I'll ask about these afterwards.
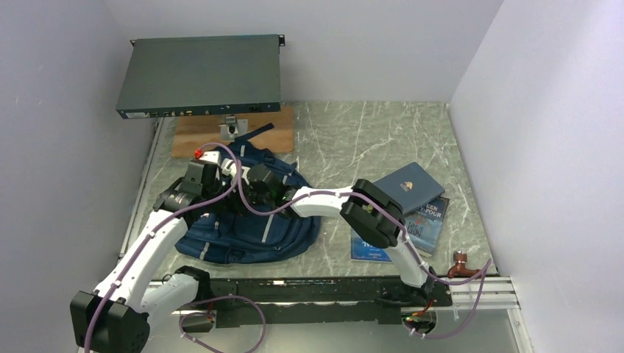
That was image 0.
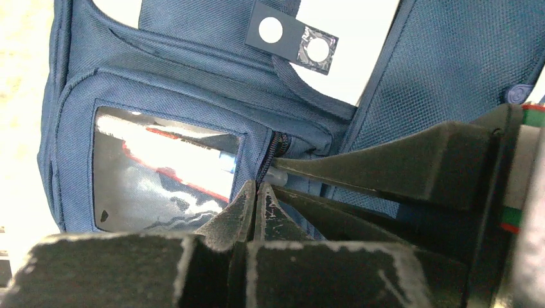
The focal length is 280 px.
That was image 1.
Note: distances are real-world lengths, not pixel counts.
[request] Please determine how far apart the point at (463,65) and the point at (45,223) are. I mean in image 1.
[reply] Around 38.1 centimetres
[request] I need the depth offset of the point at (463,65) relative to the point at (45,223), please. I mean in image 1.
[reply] Around -9.7 centimetres
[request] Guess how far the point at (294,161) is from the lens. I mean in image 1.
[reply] Around 14.3 centimetres
